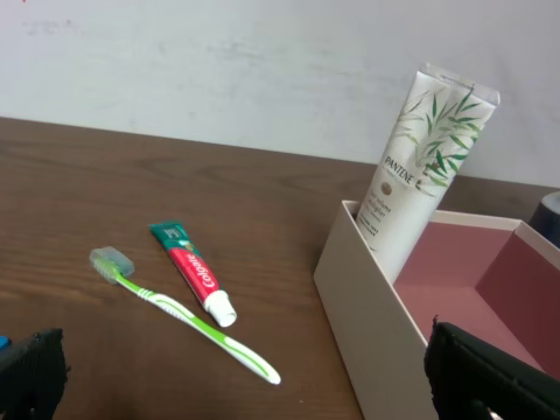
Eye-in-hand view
To bring the tube at (449,106) toward the toothbrush at (112,264), should the gripper drag it rightward in the image? Format: JSON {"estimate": "no"}
Assuming identical actual sizes, which would cover fewer pixels: the tube at (449,106) or the toothpaste at (169,232)? Format: JSON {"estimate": "the toothpaste"}
If a text caption were centered exactly between the tube at (449,106) and the toothbrush at (112,264), on which side of the caption would the toothbrush at (112,264) be: left or right? Format: JSON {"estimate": "left"}
A list sorted from nearest to farthest from the camera puts the toothpaste at (169,232) before the tube at (449,106). Is that order wrong or correct? Format: JSON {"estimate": "wrong"}
From the camera's perspective, if the gripper moves sideways to knock the toothpaste at (169,232) aside, is the gripper side closest to the toothpaste at (169,232) its right or left? Format: JSON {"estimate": "left"}
